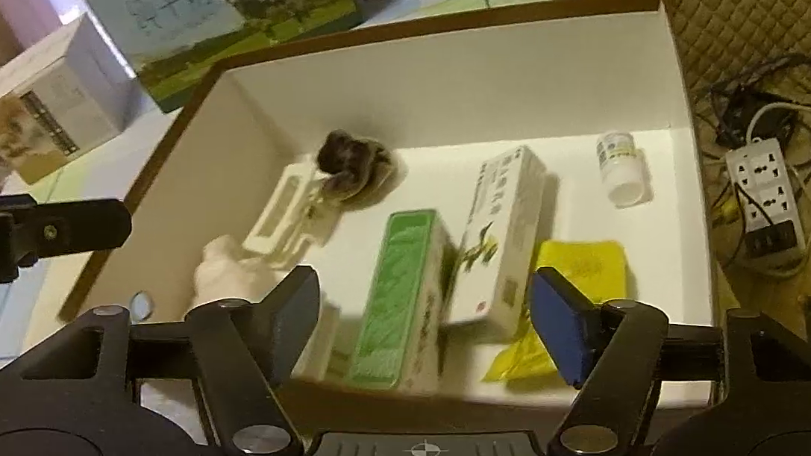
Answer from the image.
In normalised coordinates running from -1 at the left edge to +1 at the right edge, is the small white bottle at (622,165)'s horizontal coordinate negative or positive?
positive
Would the small white bottle at (622,165) be right of centre in a horizontally flipped copy of this image?
no
